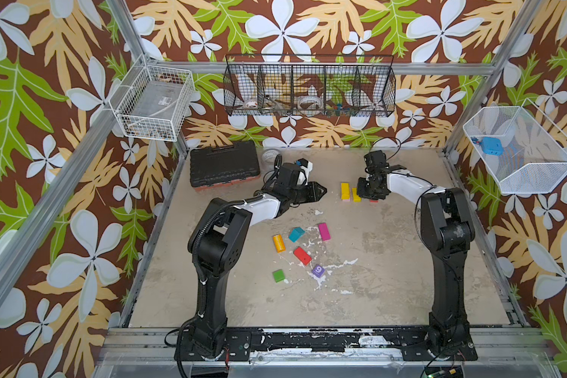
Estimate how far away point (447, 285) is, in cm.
62.1
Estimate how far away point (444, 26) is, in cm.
86.2
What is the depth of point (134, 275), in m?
0.918
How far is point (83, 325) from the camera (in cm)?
68.3
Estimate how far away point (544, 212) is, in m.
0.761
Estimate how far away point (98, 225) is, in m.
0.742
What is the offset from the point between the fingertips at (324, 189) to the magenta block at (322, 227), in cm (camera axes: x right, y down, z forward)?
-0.8, 13.2, 0.1
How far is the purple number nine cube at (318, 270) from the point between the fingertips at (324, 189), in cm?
27.2
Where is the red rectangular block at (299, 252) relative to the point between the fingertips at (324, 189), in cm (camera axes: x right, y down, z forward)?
-8.9, 20.8, -4.5
